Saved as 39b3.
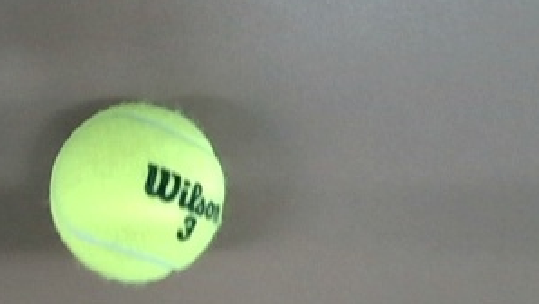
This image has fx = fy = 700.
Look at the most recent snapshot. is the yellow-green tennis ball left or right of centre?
left

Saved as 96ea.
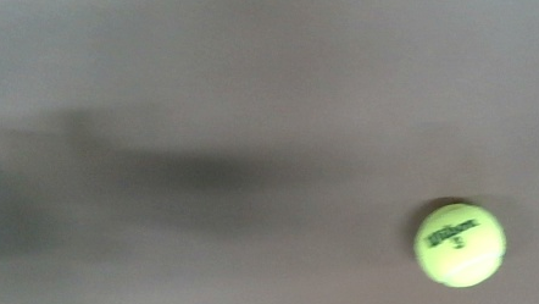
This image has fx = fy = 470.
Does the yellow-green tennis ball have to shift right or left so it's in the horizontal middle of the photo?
left

